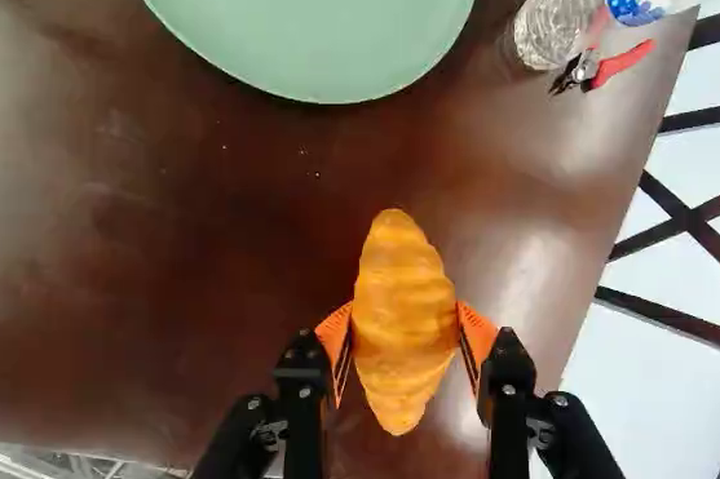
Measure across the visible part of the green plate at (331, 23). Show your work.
Actual size ≈ 21.0 cm
Edges: (164, 23), (463, 23)
Size in the image = 463 - 164 = 299 px
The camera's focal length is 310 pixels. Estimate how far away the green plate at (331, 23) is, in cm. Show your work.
Distance from the camera = focal length · actual size / size in the image = 310 · 21.0 / 299 = 21.8 cm
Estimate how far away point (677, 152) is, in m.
1.252
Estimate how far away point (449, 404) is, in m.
0.316
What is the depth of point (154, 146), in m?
0.215
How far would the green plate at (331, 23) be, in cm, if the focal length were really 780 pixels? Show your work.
Distance from the camera = focal length · actual size / size in the image = 780 · 21.0 / 299 = 54.8 cm
